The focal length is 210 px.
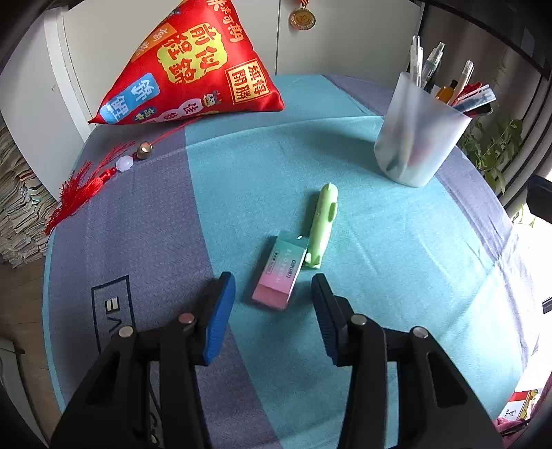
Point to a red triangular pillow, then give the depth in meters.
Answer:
(193,66), 0.140 meters

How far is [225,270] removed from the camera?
0.13m

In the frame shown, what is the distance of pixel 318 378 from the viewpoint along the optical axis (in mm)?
96

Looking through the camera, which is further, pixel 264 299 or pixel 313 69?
pixel 313 69

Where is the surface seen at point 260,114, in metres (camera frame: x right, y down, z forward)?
(-0.019, -0.131, 0.225)

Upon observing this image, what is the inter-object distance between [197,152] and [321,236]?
0.452 ft

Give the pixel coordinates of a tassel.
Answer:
[82, 183]

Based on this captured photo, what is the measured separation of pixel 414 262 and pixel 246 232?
0.13 meters

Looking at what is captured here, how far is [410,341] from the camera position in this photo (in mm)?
62

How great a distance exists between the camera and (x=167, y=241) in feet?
0.45

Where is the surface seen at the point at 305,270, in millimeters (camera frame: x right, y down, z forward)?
(18, 29, 132)

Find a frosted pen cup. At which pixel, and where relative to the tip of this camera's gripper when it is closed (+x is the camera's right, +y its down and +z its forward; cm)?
(415,138), offset (11.6, -10.7, 0.8)

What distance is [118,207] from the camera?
0.483 ft

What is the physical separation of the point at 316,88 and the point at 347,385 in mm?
369

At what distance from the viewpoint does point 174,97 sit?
0.16 metres

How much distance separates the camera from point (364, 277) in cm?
13.0

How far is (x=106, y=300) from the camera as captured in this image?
0.11 meters

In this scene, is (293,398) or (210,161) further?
(210,161)

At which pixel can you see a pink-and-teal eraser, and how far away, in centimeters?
(280, 269), 12.1 centimeters

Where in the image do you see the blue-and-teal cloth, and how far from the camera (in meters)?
(396, 249), 0.143 meters

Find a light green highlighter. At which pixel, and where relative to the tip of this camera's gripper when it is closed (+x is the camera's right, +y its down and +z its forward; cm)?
(321, 226), offset (2.9, -3.4, 0.6)

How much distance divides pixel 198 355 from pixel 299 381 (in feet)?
0.21

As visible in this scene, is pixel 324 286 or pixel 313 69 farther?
pixel 313 69
